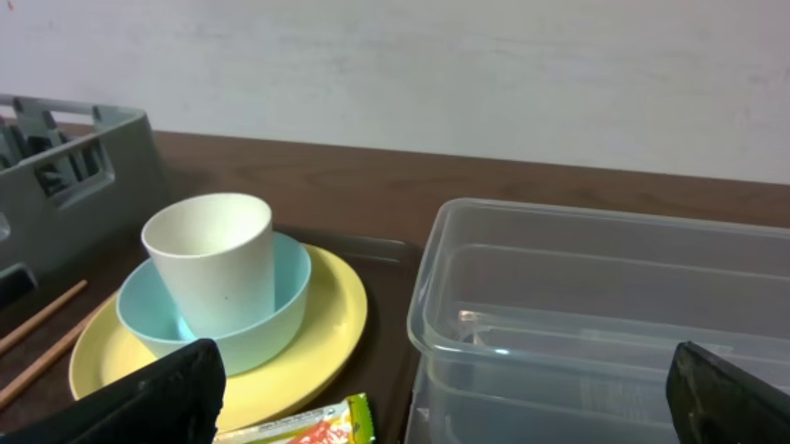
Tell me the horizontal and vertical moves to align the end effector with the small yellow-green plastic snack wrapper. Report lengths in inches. Left: 2.6 in, down: 5.4 in.
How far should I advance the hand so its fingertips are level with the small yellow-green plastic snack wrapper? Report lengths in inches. About 3.8 in.
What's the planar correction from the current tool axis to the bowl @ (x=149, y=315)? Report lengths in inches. Left: 7.4 in, down: 4.2 in.
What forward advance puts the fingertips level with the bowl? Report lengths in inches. About 6.3 in.
